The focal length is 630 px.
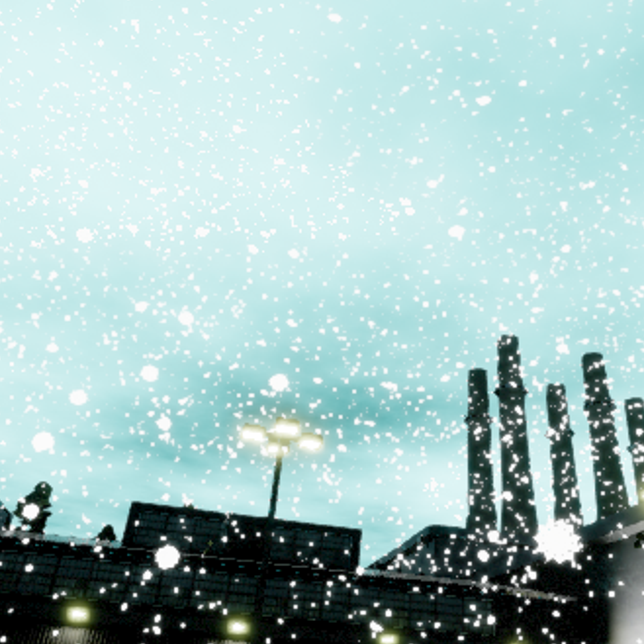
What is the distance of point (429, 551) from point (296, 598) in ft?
91.3

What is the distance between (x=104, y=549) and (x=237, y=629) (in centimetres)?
613

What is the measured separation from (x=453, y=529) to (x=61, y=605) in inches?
1279

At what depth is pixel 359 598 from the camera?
1034 inches

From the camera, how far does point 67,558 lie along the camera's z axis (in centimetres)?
2516

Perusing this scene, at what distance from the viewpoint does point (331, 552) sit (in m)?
30.0

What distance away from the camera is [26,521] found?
49.9 meters

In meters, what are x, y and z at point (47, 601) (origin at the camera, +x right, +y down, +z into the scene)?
(-10.08, 10.62, 24.18)

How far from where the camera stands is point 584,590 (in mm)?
28496

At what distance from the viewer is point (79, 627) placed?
23.9m

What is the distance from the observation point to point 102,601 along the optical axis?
2447 cm

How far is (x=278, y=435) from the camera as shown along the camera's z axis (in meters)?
19.3

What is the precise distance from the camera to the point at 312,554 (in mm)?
29760

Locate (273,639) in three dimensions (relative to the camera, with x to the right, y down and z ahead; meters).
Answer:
(-1.79, 12.76, 24.79)

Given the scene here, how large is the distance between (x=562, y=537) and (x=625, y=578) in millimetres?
28567

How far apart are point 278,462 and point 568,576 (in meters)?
19.2

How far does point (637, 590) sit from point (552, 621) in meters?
4.10

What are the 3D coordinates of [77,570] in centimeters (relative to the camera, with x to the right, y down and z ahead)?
(-932, 980, 2501)
